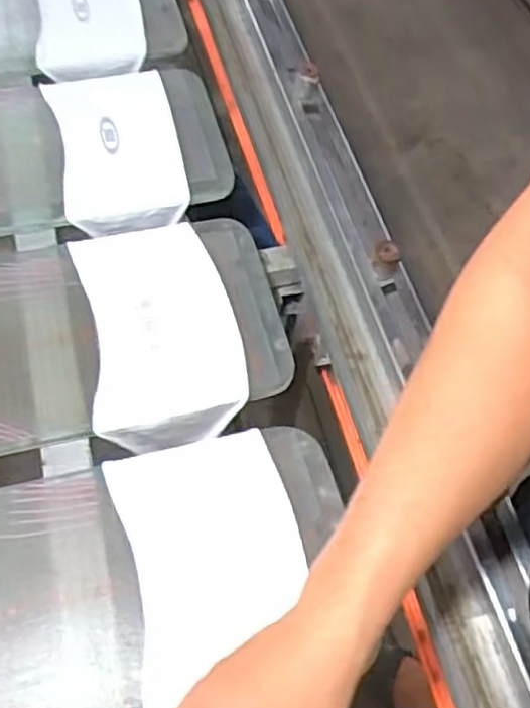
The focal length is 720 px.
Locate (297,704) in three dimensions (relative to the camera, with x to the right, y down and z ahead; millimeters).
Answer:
(17, 188, 391)

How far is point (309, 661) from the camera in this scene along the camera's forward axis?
0.395 m

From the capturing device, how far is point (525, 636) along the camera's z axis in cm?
51.1

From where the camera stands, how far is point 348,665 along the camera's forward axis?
395 mm

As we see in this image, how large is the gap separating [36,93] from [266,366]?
1.411 ft

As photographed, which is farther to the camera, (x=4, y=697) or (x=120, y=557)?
(x=120, y=557)

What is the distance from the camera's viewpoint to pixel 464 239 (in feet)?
5.862

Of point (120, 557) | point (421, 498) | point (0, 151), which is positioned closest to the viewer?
point (421, 498)

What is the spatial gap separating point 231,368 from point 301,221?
0.651ft

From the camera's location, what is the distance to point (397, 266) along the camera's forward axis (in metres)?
0.654

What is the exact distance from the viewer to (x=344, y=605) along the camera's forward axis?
15.60 inches

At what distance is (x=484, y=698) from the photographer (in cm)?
51.2

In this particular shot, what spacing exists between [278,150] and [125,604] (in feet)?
1.656

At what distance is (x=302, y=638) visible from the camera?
0.399 m

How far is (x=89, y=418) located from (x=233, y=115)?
2.506 feet

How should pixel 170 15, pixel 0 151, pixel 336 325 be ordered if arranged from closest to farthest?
pixel 336 325 → pixel 0 151 → pixel 170 15

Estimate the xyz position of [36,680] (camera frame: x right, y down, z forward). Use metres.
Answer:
(-0.159, 0.226, 0.501)

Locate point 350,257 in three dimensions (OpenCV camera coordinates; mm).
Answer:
(84, -95, 703)

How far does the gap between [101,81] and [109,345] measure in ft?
1.148

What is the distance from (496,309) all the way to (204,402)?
311mm

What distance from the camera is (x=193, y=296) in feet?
2.211

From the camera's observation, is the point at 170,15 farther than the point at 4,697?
Yes
